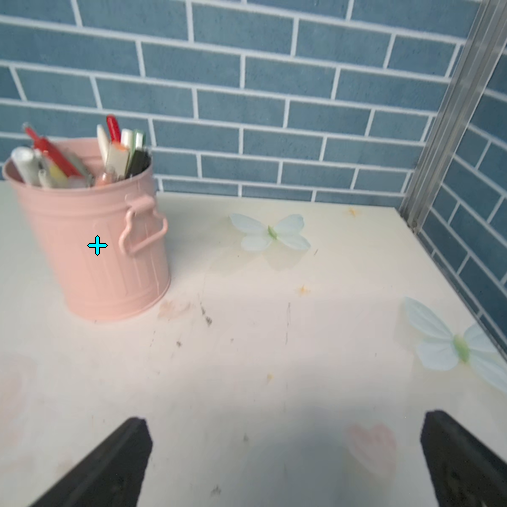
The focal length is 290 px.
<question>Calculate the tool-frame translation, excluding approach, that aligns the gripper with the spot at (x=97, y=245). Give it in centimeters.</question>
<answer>Left by 13.2 cm / up by 0.4 cm</answer>
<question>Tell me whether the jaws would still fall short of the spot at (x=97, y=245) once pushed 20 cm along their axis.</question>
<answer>No</answer>
